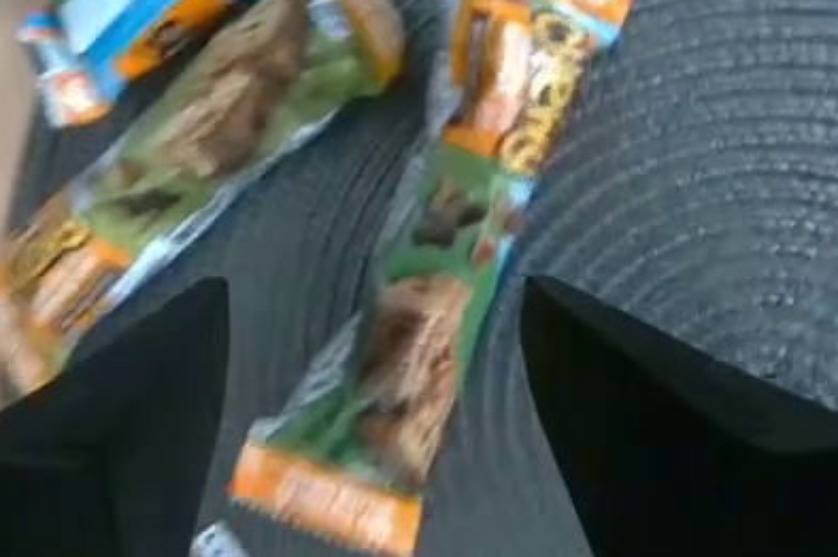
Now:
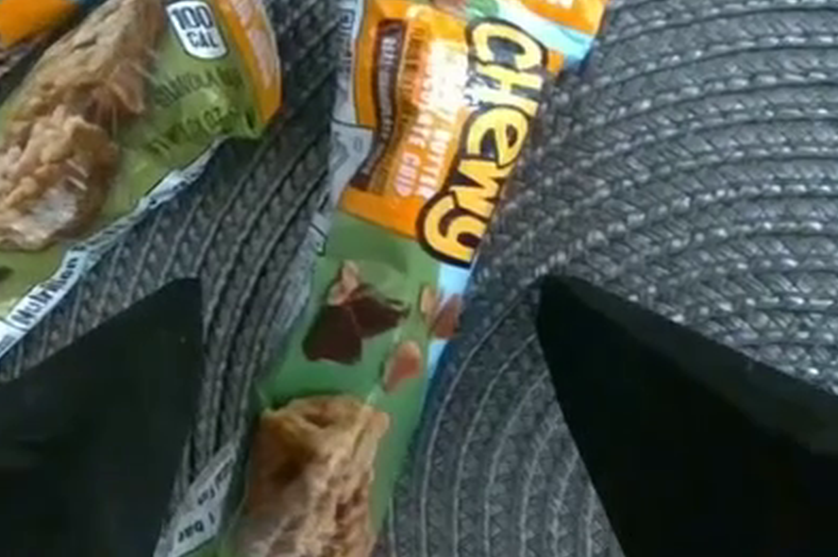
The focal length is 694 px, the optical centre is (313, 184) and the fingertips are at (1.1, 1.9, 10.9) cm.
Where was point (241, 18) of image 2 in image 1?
[363, 11]
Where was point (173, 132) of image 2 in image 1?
[315, 92]
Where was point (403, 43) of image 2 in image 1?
[487, 26]
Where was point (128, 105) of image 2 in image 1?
[285, 71]
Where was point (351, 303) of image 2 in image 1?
[447, 205]
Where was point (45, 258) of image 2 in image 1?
[207, 188]
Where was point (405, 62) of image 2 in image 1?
[488, 39]
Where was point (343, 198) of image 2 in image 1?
[443, 134]
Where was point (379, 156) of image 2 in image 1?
[467, 105]
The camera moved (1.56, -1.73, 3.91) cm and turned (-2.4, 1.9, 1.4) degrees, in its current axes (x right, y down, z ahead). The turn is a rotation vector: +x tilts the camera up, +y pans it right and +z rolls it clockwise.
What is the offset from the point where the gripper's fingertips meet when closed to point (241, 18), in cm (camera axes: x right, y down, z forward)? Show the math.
Same point in image 1: (363, 11)
Lens distortion: small
Without the rotation = (363, 11) rotated by (2.4, -1.9, -1.4) degrees = (336, -21)
Parallax in x = 336 - 241 = 95 px
Pixels from centre = 336 - 313 = 23 px
Depth = (focal length * move right - pixels from centre * move ahead) / parallax = (694 * 1.56 - 23 * 3.91) / 95 = (1082.64 - 89.93) / 95 = 992.71 / 95 = 10.4 cm
Right of the camera = (x - centre x) * depth / focal length = (241 - 313) * 10.4 / 694 = -1.1 cm
Down from the camera = (y - centre y) * depth / focal length = (18 - 184) * 10.4 / 694 = -2.5 cm
Offset = (right, down, depth) - fingertips = (-1.1, -2.5, 10.4) - (1.1, 1.9, 10.9) = (-2.2, -4.4, -0.5) cm
Between the fingers? no
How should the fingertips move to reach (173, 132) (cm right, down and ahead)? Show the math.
Same point in image 1: (315, 92)
Lens distortion: small
Without the rotation = (315, 92) rotated by (2.4, -1.9, -1.4) degrees = (289, 62)
Parallax in x = 289 - 173 = 116 px
Pixels from centre = 289 - 313 = -24 px
Depth = (focal length * move right - pixels from centre * move ahead) / parallax = (694 * 1.56 - (-24) * 3.91) / 116 = (1082.64 - (-93.84)) / 116 = 1176.48 / 116 = 10.1 cm
Right of the camera = (x - centre x) * depth / focal length = (173 - 313) * 10.1 / 694 = -2.0 cm
Down from the camera = (y - centre y) * depth / focal length = (132 - 184) * 10.1 / 694 = -0.8 cm
Offset = (right, down, depth) - fingertips = (-2.0, -0.8, 10.1) - (1.1, 1.9, 10.9) = (-3.1, -2.7, -0.8) cm
Between the fingers? no
